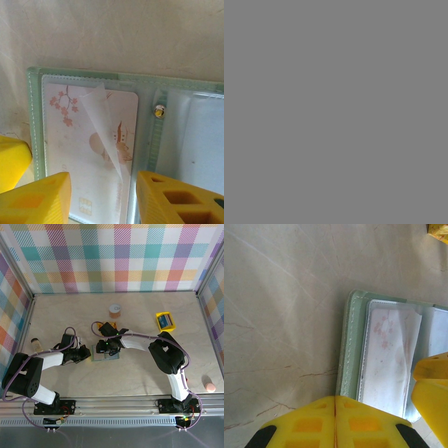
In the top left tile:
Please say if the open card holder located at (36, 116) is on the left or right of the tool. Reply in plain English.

The open card holder located at (36, 116) is positioned to the gripper's left.

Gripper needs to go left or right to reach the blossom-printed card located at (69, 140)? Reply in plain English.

With respect to the fingers, the blossom-printed card located at (69, 140) is located on the left.

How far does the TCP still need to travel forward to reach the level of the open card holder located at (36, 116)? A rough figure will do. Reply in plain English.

Ignoring sideways offset, the open card holder located at (36, 116) is ahead of the fingertips along the gripper's pointing direction by 0.04 m.

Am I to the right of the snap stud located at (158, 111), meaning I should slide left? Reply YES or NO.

NO.

